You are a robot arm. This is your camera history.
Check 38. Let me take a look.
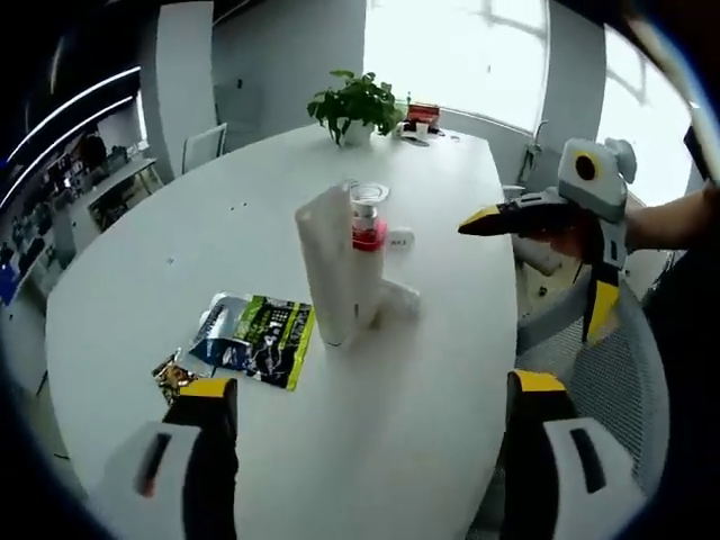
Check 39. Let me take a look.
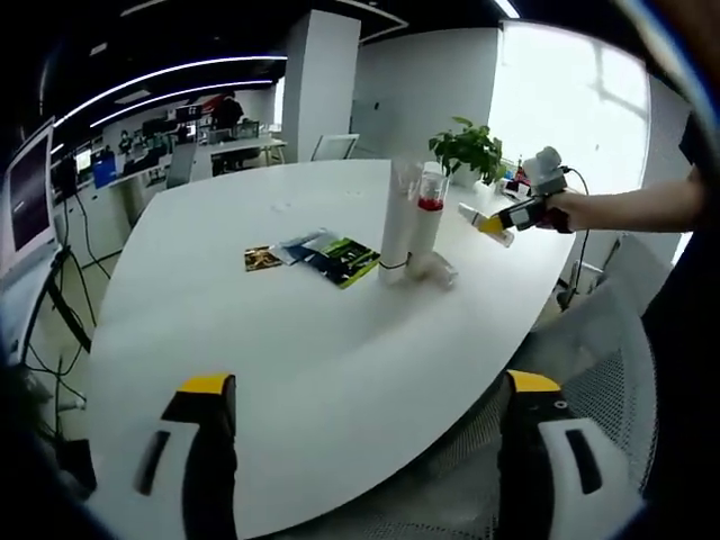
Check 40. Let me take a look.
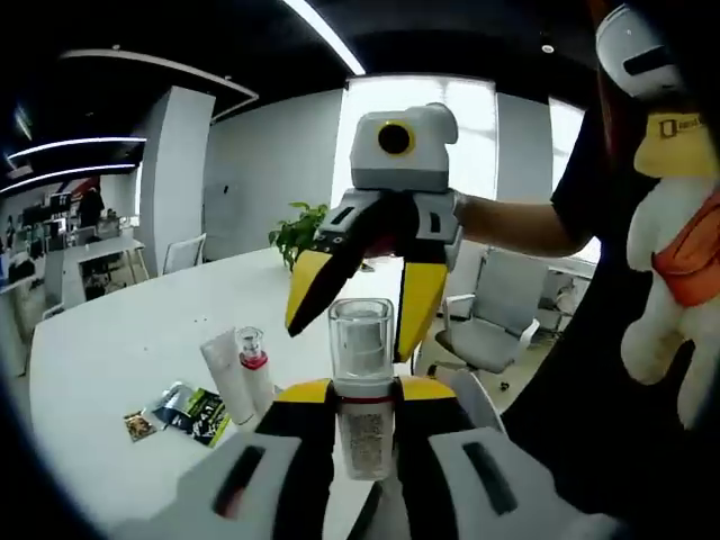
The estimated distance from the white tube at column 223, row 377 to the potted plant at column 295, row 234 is 878 mm.
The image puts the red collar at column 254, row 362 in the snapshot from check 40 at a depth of 294 mm.
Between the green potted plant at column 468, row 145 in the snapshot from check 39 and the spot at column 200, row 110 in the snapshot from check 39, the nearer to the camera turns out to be the green potted plant at column 468, row 145 in the snapshot from check 39.
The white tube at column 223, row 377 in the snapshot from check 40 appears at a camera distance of 243 mm.
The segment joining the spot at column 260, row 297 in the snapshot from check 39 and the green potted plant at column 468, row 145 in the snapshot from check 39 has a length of 1007 mm.
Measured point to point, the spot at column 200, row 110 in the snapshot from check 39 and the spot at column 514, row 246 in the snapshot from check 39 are 5377 mm apart.
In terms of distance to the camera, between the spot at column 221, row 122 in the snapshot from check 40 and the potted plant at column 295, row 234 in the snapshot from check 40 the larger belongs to the spot at column 221, row 122 in the snapshot from check 40.
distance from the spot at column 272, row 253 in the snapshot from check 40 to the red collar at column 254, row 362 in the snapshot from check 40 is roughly 1290 mm
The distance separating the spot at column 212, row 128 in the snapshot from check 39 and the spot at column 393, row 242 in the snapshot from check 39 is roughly 4438 mm.
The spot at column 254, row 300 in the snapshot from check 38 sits 301 mm from the camera.
